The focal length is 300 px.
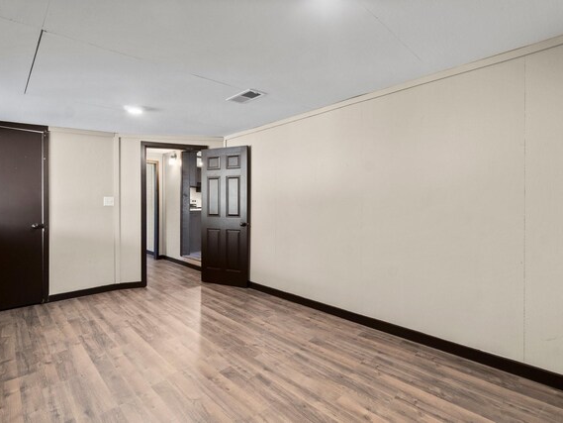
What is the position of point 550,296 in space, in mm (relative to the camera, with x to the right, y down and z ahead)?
(1935, 612, 2181)

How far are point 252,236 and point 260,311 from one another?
4.36 feet

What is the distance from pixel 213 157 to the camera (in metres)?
4.94

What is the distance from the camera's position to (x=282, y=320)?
11.3ft

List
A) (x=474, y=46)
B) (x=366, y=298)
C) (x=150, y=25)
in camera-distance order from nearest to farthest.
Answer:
(x=150, y=25) < (x=474, y=46) < (x=366, y=298)

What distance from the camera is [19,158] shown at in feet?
12.8

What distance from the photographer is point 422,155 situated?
9.27 ft

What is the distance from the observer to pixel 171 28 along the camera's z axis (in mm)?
1884

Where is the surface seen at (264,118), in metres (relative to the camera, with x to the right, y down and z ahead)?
(-0.23, -1.25, 4.04)

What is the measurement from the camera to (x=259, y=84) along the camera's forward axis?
2.83 meters

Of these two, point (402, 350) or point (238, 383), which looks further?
point (402, 350)

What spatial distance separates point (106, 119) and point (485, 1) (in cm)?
404

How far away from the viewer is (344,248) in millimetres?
3466

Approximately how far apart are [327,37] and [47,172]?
415 centimetres

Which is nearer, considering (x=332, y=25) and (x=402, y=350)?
(x=332, y=25)

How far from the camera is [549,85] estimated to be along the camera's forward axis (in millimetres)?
2171

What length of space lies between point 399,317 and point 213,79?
2.87 m

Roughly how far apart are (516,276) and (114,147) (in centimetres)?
521

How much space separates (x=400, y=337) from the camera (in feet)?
9.77

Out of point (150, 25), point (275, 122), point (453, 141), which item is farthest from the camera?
point (275, 122)

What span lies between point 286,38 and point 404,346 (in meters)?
2.77

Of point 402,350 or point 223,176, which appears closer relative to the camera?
point 402,350

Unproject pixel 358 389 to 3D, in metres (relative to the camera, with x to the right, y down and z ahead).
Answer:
(0.56, 1.29, 2.18)
